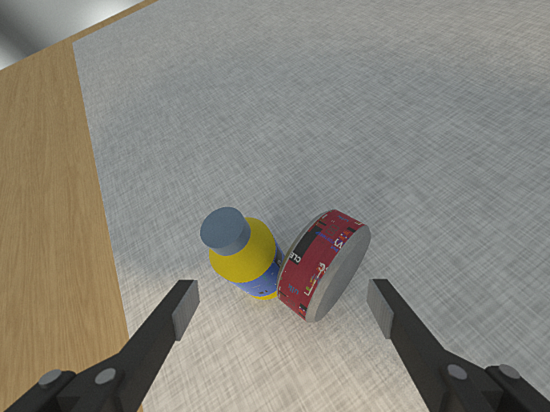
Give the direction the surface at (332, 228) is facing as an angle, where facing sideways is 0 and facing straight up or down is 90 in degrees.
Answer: 70 degrees
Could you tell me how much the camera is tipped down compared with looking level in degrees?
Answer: 54 degrees
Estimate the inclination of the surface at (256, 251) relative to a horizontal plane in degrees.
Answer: 59 degrees
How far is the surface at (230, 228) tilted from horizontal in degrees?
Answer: 0 degrees
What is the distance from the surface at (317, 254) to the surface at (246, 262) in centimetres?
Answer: 4.9 cm
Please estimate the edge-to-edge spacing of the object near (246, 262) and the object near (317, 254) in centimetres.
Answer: 1.1 cm
